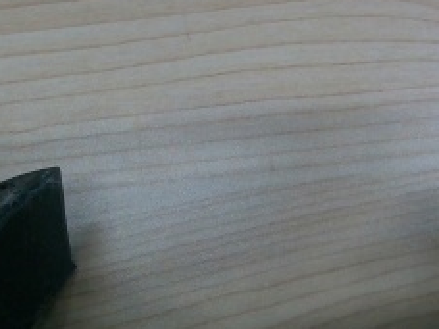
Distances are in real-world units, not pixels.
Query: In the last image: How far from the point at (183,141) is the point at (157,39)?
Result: 4 centimetres.
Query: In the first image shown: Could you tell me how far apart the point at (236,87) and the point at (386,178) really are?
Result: 5 centimetres.
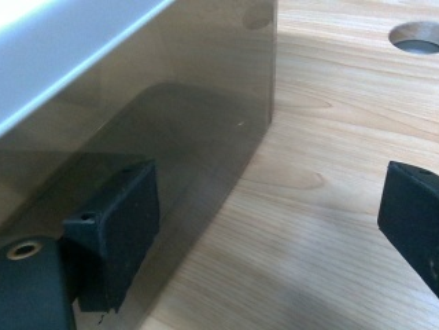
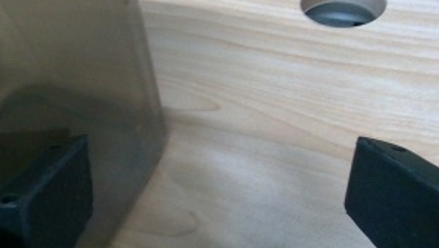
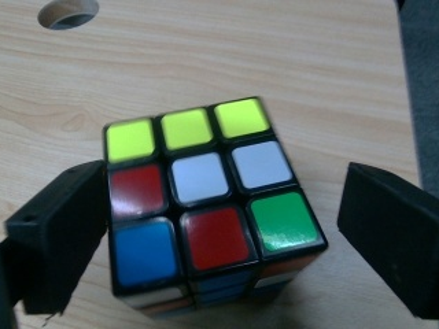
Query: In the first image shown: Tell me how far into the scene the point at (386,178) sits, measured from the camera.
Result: 10 centimetres.
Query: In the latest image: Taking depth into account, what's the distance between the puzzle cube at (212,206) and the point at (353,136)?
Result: 12 centimetres.
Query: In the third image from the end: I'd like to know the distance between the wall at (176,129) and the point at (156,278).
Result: 8 centimetres.
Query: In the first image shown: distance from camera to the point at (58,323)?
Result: 9 centimetres.
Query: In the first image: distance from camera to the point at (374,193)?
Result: 10 centimetres.
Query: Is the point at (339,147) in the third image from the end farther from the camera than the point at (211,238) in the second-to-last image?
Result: Yes.
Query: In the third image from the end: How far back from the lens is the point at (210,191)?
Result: 17 centimetres.
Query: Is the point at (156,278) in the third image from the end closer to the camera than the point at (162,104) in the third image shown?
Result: Yes.
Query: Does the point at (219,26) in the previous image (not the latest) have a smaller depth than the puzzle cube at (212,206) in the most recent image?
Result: No.
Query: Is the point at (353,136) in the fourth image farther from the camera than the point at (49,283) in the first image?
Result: Yes.
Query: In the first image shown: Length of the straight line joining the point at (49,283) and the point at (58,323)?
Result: 2 centimetres.
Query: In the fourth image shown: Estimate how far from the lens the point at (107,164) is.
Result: 8 centimetres.
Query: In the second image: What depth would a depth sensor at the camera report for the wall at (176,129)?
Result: 13 centimetres.
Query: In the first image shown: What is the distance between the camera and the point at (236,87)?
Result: 12 centimetres.
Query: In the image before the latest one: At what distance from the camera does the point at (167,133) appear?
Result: 17 centimetres.
